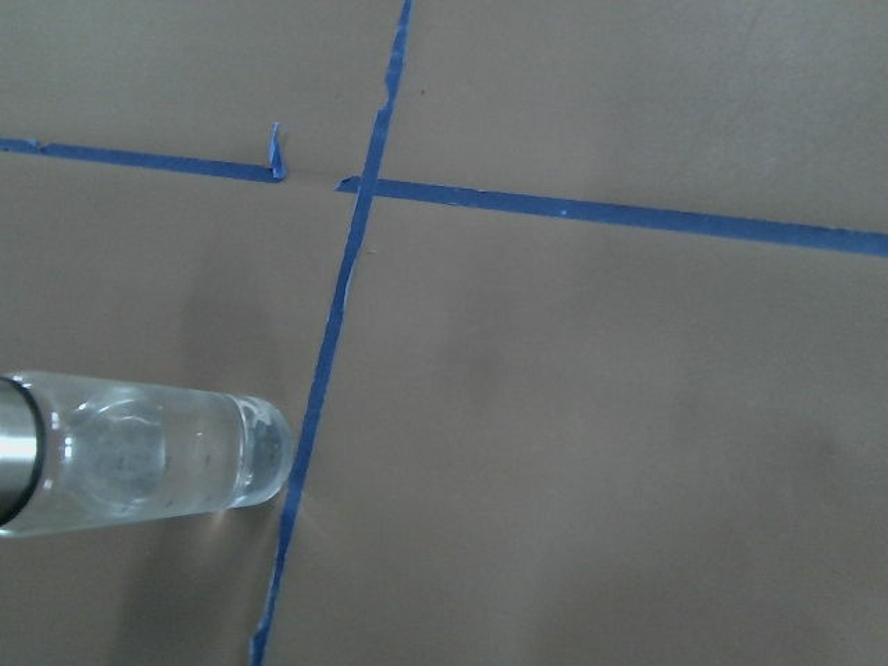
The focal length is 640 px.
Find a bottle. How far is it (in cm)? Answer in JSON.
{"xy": [97, 451], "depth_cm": 23.9}
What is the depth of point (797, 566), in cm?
27.3
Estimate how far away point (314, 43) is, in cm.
39.2
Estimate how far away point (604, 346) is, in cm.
31.1
